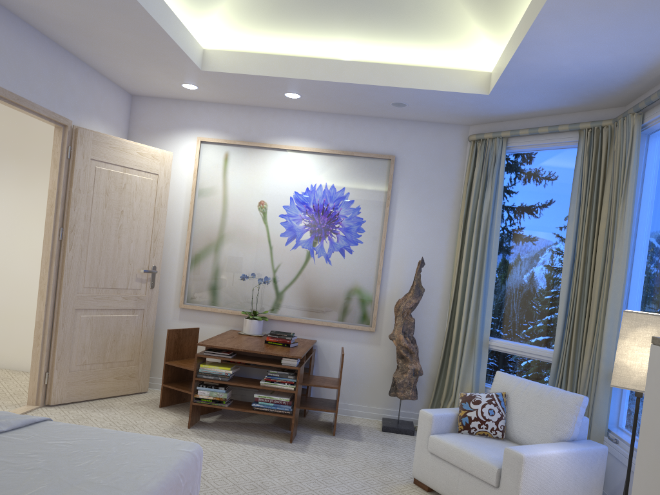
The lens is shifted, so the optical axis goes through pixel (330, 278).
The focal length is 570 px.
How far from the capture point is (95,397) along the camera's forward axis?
4.40m

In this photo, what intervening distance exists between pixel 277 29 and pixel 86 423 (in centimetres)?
298

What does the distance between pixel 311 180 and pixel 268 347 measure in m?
1.50

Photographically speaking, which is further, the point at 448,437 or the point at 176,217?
the point at 176,217

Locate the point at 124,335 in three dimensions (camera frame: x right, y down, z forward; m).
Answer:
(-1.64, 0.46, 4.55)

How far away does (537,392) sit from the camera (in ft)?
10.7

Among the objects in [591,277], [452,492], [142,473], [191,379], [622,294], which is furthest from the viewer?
[191,379]

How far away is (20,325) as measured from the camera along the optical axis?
504 centimetres

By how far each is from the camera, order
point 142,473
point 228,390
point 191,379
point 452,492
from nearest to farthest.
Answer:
point 142,473 < point 452,492 < point 228,390 < point 191,379

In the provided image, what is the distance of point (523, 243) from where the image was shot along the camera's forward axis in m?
4.31

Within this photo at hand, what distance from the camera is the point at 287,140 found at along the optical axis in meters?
4.80

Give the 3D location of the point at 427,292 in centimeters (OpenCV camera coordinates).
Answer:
(81, 12, 472)

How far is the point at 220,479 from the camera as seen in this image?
3.16 metres

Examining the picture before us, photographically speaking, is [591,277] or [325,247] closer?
[591,277]

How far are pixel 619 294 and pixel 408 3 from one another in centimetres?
223

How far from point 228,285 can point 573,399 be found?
2.87 m

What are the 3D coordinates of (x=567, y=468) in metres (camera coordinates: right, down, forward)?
(1.21, 0.97, 2.90)

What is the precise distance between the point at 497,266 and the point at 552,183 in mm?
743

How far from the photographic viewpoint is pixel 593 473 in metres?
3.01

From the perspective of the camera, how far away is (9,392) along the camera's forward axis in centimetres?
435

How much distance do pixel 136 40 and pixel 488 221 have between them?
109 inches

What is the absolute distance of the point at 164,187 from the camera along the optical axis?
4702 millimetres
